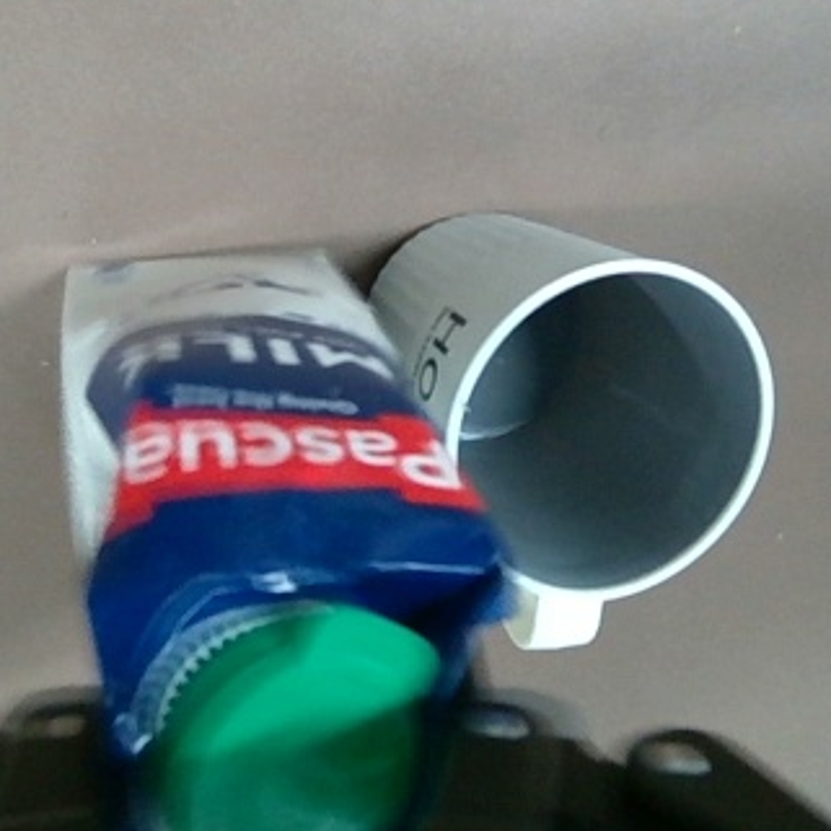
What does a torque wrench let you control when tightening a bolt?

How much turning force is applied

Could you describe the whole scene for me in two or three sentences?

A blue, red and white carton with a green cap sits close to the camera, with its printed text appearing upside down. Beside it is a white mug with dark lettering on its side, on a plain greyish-brown surface. Blurry dark parts, probably of the gripper, show along the bottom edge.

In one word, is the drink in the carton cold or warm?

Unknown

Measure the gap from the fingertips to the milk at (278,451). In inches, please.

2.0

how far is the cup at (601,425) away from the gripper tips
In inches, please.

5.8

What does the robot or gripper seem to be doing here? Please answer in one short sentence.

It seems to be handling a drink carton next to a mug, perhaps getting ready to pour.

